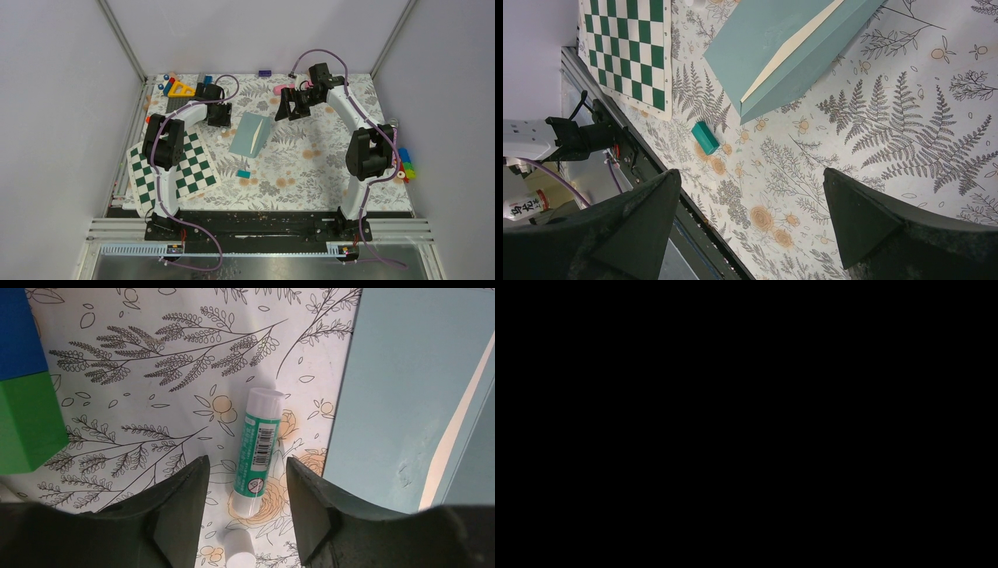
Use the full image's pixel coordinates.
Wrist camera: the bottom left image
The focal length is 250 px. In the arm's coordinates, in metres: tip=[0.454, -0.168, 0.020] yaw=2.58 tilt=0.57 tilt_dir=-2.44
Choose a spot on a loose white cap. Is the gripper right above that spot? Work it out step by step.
Loose white cap: pixel (238, 551)
Spot straight below the gripper: (245, 462)
Gap right in the image ≈ -0.006 m
Gap up in the image ≈ -0.058 m
Image right, in the arm's axes = (cos(yaw), sin(yaw)) = (cos(2.58), sin(2.58)) = (-0.846, 0.533)
Image up, in the arm's axes = (-sin(yaw), cos(yaw)) = (-0.533, -0.846)
Move = gap right × image right + gap up × image up = -0.006 × (-0.846, 0.533) + (-0.058) × (-0.533, -0.846) = (0.036, 0.046) m
Goal = tip + move = (0.454, -0.168) + (0.036, 0.046) = (0.490, -0.122) m
Distance to move = √(0.036² + 0.046²) = 0.058 m
Lined up (within 0.02 m)? 0.058 ≥ 0.02, so no
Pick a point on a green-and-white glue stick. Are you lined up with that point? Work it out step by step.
Green-and-white glue stick: pixel (256, 445)
Spot straight below the gripper: (245, 462)
Gap right in the image ≈ 0.004 m
Gap up in the image ≈ 0.016 m
Image right, in the arm's axes = (cos(yaw), sin(yaw)) = (cos(2.58), sin(2.58)) = (-0.846, 0.533)
Image up, in the arm's axes = (-sin(yaw), cos(yaw)) = (-0.533, -0.846)
Move = gap right × image right + gap up × image up = 0.004 × (-0.846, 0.533) + 0.016 × (-0.533, -0.846) = (-0.012, -0.011) m
Goal = tip + move = (0.454, -0.168) + (-0.012, -0.011) = (0.442, -0.179) m
Distance to move = √((-0.012)² + (-0.011)²) = 0.016 m
Lined up (within 0.02 m)? 0.016 < 0.02, so yes
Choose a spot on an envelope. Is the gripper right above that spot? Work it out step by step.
Envelope: pixel (403, 393)
Spot straight below the gripper: (245, 462)
Gap right in the image ≈ 0.104 m
Gap up in the image ≈ 0.037 m
Image right, in the arm's axes = (cos(yaw), sin(yaw)) = (cos(2.58), sin(2.58)) = (-0.846, 0.533)
Image up, in the arm's axes = (-sin(yaw), cos(yaw)) = (-0.533, -0.846)
Move = gap right × image right + gap up × image up = 0.104 × (-0.846, 0.533) + 0.037 × (-0.533, -0.846) = (-0.108, 0.024) m
Goal = tip + move = (0.454, -0.168) + (-0.108, 0.024) = (0.346, -0.144) m
Distance to move = √((-0.108)² + 0.024²) = 0.111 m
Lined up (within 0.02 m)? 0.111 ≥ 0.02, so no
